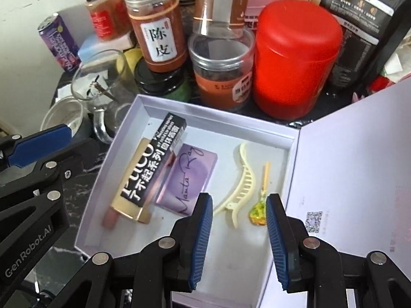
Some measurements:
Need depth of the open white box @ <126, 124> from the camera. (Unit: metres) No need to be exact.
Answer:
Around 0.27 m
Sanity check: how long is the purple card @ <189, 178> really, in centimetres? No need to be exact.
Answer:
Around 9 cm
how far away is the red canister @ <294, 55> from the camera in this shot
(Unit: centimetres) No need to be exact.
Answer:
Around 22 cm
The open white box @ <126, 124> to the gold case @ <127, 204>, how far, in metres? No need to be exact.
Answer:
Around 0.11 m
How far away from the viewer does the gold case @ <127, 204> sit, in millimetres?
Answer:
Around 234 mm
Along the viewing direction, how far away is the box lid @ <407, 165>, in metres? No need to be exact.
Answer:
Around 0.12 m
